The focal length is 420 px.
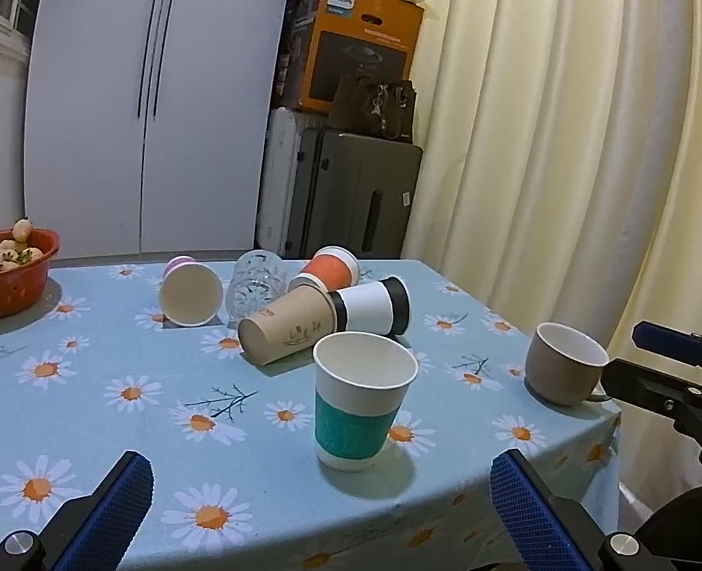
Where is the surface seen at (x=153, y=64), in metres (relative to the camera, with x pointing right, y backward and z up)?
(-0.734, -1.350, 0.880)

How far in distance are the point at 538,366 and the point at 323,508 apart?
1.003 ft

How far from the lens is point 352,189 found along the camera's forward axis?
4.614 feet

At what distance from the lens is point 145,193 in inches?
60.98

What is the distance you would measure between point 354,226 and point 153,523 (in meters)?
1.297

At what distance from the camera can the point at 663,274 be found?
0.788m

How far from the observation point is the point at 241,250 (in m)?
1.854

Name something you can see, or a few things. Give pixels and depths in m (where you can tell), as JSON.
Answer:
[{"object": "clear glass", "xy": [256, 283]}, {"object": "beige mug", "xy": [563, 362], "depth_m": 0.420}, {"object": "daisy cloth", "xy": [83, 373], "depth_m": 0.344}]

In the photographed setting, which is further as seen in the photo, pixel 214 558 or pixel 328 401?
pixel 328 401

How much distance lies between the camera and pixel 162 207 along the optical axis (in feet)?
5.267

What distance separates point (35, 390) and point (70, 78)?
1483 millimetres

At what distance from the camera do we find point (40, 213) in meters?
1.346

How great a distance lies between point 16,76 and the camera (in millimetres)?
1045

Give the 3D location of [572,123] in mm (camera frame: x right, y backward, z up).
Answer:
(595, -975, 451)

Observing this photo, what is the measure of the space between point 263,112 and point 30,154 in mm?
966

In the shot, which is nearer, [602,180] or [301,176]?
[602,180]

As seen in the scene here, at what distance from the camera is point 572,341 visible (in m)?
0.486

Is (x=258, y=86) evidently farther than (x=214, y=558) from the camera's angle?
Yes
